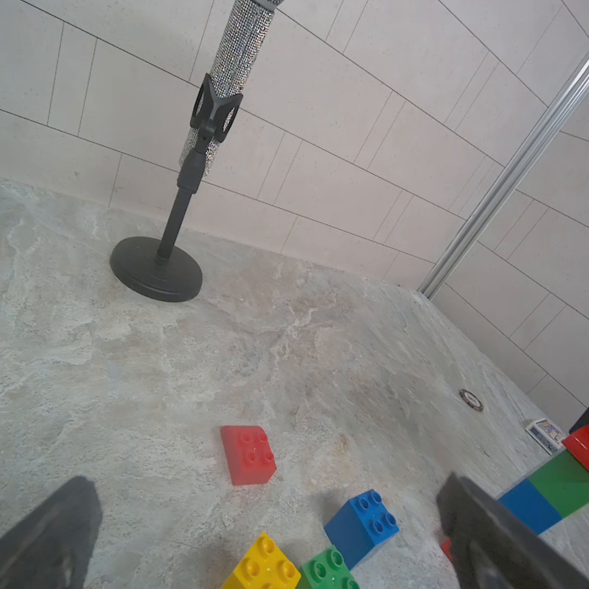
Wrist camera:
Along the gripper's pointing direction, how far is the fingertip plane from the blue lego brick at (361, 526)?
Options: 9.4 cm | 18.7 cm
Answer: 9.4 cm
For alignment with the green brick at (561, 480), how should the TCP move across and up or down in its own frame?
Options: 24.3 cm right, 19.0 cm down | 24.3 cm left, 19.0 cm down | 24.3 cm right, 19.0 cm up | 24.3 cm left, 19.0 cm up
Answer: 24.3 cm right, 19.0 cm down
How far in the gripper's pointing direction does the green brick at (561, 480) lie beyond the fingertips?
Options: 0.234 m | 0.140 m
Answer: 0.140 m
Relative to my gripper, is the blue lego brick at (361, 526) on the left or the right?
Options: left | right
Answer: right
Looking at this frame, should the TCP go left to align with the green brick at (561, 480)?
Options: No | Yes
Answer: No
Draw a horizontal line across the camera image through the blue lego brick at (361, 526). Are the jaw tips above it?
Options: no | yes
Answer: yes
